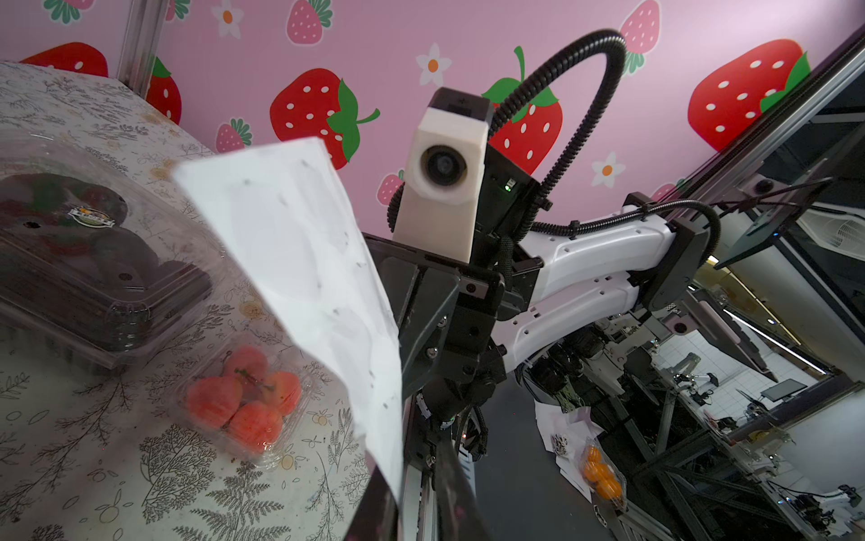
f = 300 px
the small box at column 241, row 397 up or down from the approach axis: down
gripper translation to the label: left by 267 mm, up by 22 mm and forward by 176 mm
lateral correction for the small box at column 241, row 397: left
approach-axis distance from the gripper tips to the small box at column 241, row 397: 129 mm
